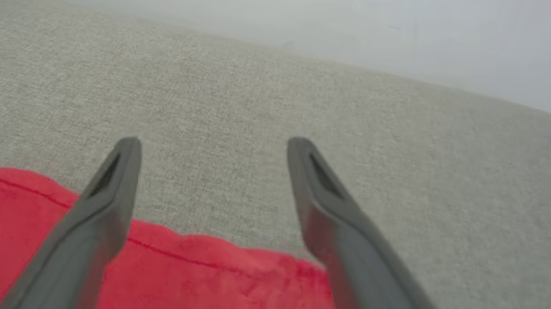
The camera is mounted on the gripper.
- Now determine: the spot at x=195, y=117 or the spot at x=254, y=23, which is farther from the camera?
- the spot at x=254, y=23
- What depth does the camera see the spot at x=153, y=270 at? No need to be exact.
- around 16 centimetres
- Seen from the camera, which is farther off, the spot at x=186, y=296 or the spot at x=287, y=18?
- the spot at x=287, y=18
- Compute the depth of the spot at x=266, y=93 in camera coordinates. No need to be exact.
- around 28 centimetres
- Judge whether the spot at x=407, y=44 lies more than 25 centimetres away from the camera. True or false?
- true
